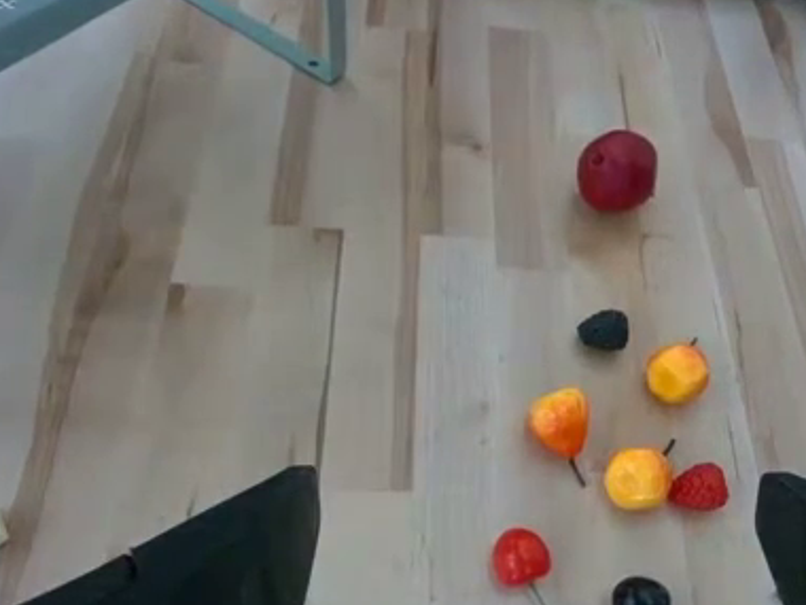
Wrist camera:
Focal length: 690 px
Q1. If someone viewed this photo upside down, would the dark berry @ (x=603, y=332) look lower than the red apple @ (x=616, y=166) to them?
A1. No.

Q2. Suppose the robot wants the red apple @ (x=616, y=166) dead centre in its view. Should it rotate the camera right or left?
A2. Right.

Q3. Would panning the wrist camera slightly left bring the dark berry @ (x=603, y=332) nearer the image centre?
A3. No.

Q4. For the longest reach from an image edge to the dark berry @ (x=603, y=332), should the arm enter from the right or left edge?
A4. Left.

Q5. Which is nearer to bumping into the bottom border of the picture: the dark berry @ (x=603, y=332) or the red apple @ (x=616, y=166)?
A5. The dark berry.

